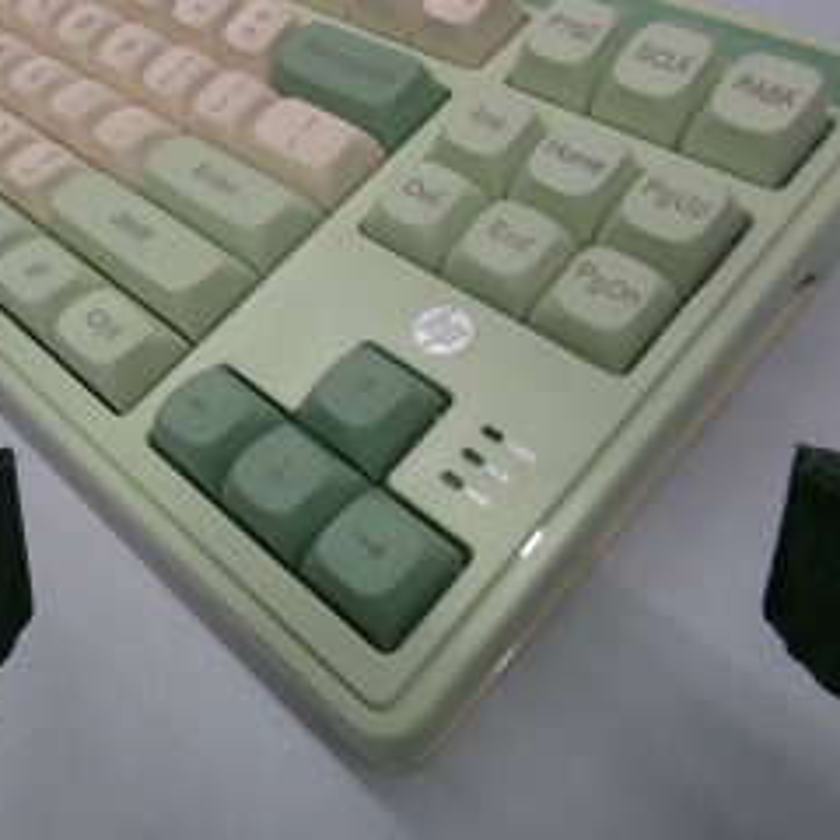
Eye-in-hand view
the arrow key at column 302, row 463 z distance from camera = 11.8 cm
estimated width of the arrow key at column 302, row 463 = 1.7 cm
